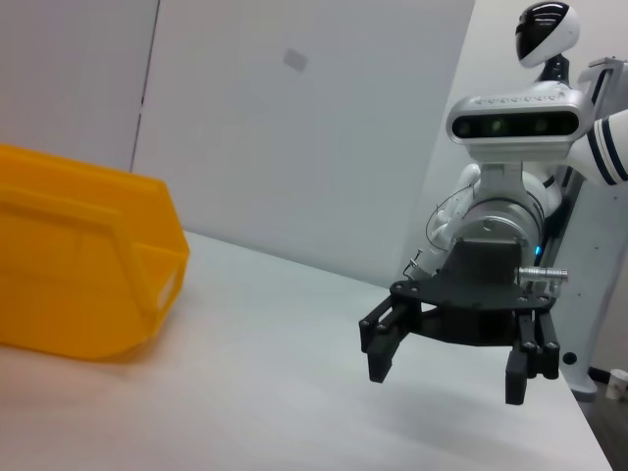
- Relative to the camera, is point (479, 437) farther off than point (526, 50)?
- No
- Of point (168, 119) and point (151, 401), which sits deeper in the scene?
- Point (168, 119)
- Would you say point (204, 309) sits under 1000 millimeters away from the camera?
- Yes
- Tell me how far into the scene point (278, 178) sits, measured from the camera. Give it in millimeters.
- 822 millimeters
- the depth at point (214, 126) in millimeters?
- 820 millimeters
